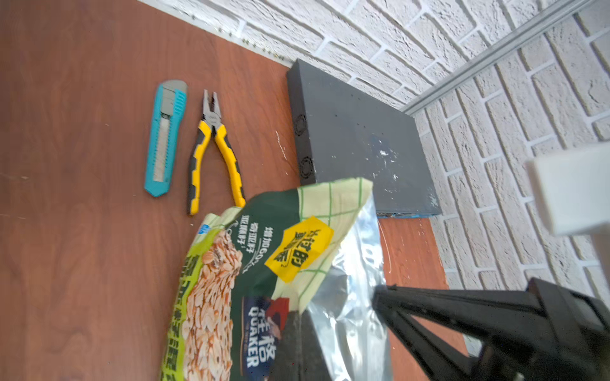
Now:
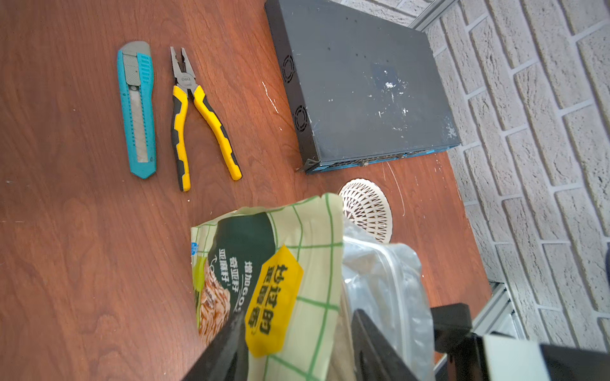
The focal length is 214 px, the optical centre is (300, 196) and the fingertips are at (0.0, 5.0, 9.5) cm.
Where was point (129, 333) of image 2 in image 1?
[98, 359]
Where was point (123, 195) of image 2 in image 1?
[130, 209]
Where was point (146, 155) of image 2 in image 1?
[162, 175]
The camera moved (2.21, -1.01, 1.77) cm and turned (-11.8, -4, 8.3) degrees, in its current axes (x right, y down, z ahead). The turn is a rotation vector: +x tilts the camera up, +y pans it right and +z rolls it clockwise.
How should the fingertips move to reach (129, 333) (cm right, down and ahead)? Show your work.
Same point in image 1: (98, 359)
Lens distortion: small, but non-square pixels can throw off triangulation
Depth: about 21.8 cm
Right of the camera: about -17.5 cm
Down from the camera: about 13.1 cm
Offset = (right, down, depth) - fingertips = (-17.5, 13.1, 21.8) - (0.0, 5.0, 9.5) = (-17.5, 8.1, 12.3) cm
Between the fingers? no
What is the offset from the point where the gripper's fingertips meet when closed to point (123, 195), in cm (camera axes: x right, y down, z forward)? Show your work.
Same point in image 1: (130, 209)
Lens distortion: small
With the camera's turn undone = (130, 209) rotated by (11.8, 4, -8.3) degrees = (154, 188)
Parallax in x = 154 - 123 = 31 px
Pixels from centre = 154 - 300 = -146 px
Depth = (focal length * move right - pixels from centre * move ahead) / parallax = (214 * 2.21 - (-146) * 1.77) / 31 = (472.94 - (-258.42)) / 31 = 731.36 / 31 = 23.6 cm
Right of the camera = (x - centre x) * depth / focal length = (123 - 300) * 23.6 / 214 = -19.5 cm
Down from the camera = (y - centre y) * depth / focal length = (195 - 196) * 23.6 / 214 = -0.1 cm
Offset = (right, down, depth) - fingertips = (-19.5, -0.1, 23.6) - (0.0, 5.0, 9.5) = (-19.5, -5.1, 14.1) cm
Between the fingers? no
